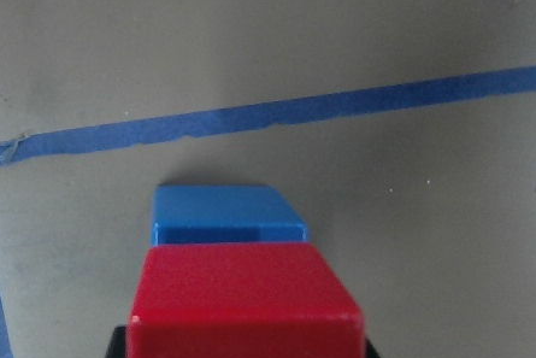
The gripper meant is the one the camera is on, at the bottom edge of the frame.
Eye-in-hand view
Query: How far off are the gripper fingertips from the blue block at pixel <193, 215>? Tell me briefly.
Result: roughly 4.5 cm
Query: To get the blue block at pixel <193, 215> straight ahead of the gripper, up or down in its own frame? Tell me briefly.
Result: Shift up.
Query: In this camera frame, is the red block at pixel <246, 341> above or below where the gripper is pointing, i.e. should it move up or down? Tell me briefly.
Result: Up, in the image.
